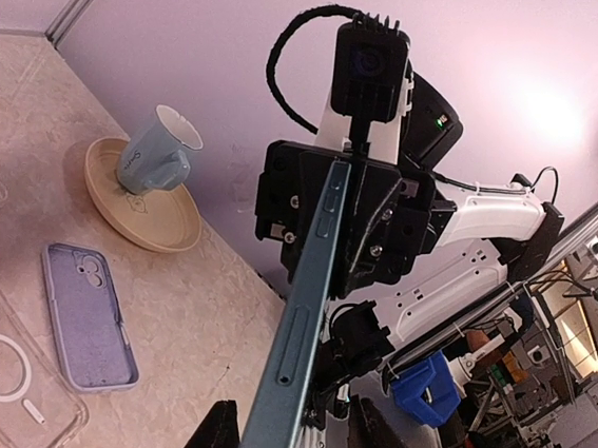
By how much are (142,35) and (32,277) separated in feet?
1.683

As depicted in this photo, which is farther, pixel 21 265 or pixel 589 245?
pixel 589 245

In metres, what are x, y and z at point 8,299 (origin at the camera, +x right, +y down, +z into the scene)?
(-0.238, 0.062, 0.237)

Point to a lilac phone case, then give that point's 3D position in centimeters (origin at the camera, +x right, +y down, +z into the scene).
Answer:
(88, 314), at (-19.5, 8.4, 30.1)

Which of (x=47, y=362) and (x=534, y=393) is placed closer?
(x=47, y=362)

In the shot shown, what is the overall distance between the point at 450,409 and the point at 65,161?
0.925 metres

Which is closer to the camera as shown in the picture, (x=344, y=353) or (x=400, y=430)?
(x=344, y=353)

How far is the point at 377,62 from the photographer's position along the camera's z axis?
0.164m

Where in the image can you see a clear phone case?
(8, 383)

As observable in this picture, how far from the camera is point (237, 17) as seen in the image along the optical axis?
0.573m

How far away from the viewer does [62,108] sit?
0.457 metres

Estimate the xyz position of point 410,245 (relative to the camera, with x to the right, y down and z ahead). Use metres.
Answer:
(0.064, 0.012, 0.206)

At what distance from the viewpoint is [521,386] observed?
125.04 inches

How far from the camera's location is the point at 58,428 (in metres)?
0.207

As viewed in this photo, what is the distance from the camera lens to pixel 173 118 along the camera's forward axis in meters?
0.466

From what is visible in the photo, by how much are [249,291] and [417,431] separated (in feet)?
1.734

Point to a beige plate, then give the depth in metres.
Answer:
[151, 203], 0.500 metres

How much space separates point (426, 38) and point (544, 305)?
554 millimetres

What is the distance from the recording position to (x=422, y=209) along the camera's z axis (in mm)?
205

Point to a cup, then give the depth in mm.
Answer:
(156, 156), 437 mm

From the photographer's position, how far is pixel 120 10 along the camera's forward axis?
57.4cm
